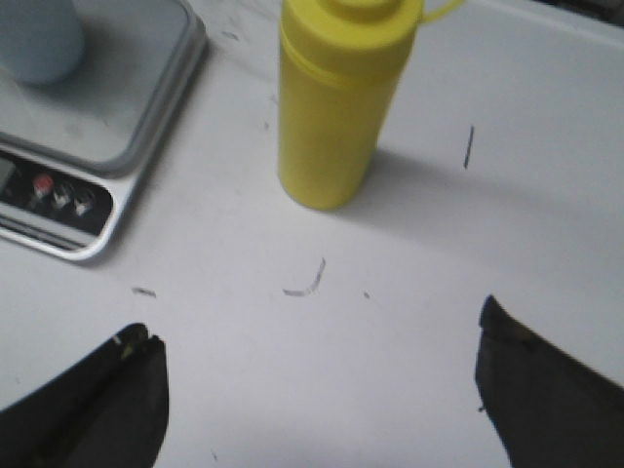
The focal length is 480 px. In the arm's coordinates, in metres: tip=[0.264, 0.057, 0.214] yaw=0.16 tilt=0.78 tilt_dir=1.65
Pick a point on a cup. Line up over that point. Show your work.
Cup: pixel (42, 38)
Spot straight below the gripper: (297, 405)
Offset right in the picture ≈ -0.151 m
Offset up in the picture ≈ 0.200 m
Picture right, in the arm's axes = (cos(yaw), sin(yaw)) = (cos(0.16), sin(0.16)) = (0.987, 0.159)
Picture up, in the arm's axes = (-sin(yaw), cos(yaw)) = (-0.159, 0.987)
Move = offset right × picture right + offset up × picture up = -0.151 × (0.987, 0.159) + 0.200 × (-0.159, 0.987) = (-0.181, 0.173) m
New position = tip + move = (0.264, 0.057) + (-0.181, 0.173) = (0.083, 0.230) m
Length of the move = √((-0.181)² + 0.173²) = 0.250 m
Lined up already (within 0.02 m)? 0.250 ≥ 0.02, so no
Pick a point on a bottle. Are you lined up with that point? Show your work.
Bottle: pixel (345, 49)
Spot straight below the gripper: (297, 405)
Offset right in the picture ≈ 0.017 m
Offset up in the picture ≈ 0.130 m
Picture right, in the arm's axes = (cos(yaw), sin(yaw)) = (cos(0.16), sin(0.16)) = (0.987, 0.159)
Picture up, in the arm's axes = (-sin(yaw), cos(yaw)) = (-0.159, 0.987)
Move = offset right × picture right + offset up × picture up = 0.017 × (0.987, 0.159) + 0.130 × (-0.159, 0.987) = (-0.004, 0.131) m
New position = tip + move = (0.264, 0.057) + (-0.004, 0.131) = (0.260, 0.188) m
Length of the move = √((-0.004)² + 0.131²) = 0.131 m
Lined up (within 0.02 m)? 0.131 ≥ 0.02, so no
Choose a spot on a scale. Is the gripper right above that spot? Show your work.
Scale: pixel (81, 136)
Spot straight below the gripper: (297, 405)
Offset right in the picture ≈ -0.140 m
Offset up in the picture ≈ 0.163 m
Picture right, in the arm's axes = (cos(yaw), sin(yaw)) = (cos(0.16), sin(0.16)) = (0.987, 0.159)
Picture up, in the arm's axes = (-sin(yaw), cos(yaw)) = (-0.159, 0.987)
Move = offset right × picture right + offset up × picture up = -0.140 × (0.987, 0.159) + 0.163 × (-0.159, 0.987) = (-0.164, 0.139) m
New position = tip + move = (0.264, 0.057) + (-0.164, 0.139) = (0.100, 0.196) m
Length of the move = √((-0.164)² + 0.139²) = 0.215 m
Lined up (within 0.02 m)? 0.215 ≥ 0.02, so no
